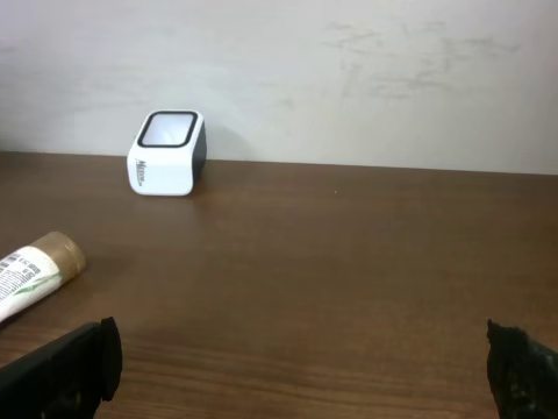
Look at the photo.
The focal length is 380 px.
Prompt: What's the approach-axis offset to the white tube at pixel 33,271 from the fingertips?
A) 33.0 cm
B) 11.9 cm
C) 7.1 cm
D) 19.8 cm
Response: D)

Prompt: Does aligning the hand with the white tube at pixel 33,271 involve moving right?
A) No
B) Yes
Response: A)

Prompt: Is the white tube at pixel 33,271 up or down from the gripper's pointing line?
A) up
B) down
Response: B)

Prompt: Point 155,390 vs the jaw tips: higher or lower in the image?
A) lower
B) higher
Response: A)

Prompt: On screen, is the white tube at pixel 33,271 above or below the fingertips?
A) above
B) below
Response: A)

